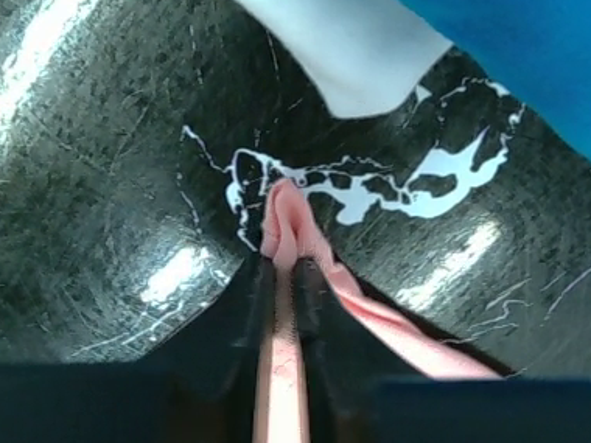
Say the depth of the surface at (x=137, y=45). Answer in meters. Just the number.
0.126
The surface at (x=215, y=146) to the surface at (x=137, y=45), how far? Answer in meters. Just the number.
0.028
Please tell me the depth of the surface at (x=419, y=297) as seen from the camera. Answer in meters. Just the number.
0.160
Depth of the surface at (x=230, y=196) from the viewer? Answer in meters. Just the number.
0.144
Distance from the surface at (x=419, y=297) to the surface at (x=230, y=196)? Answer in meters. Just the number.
0.057
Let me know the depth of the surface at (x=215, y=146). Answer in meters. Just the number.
0.138
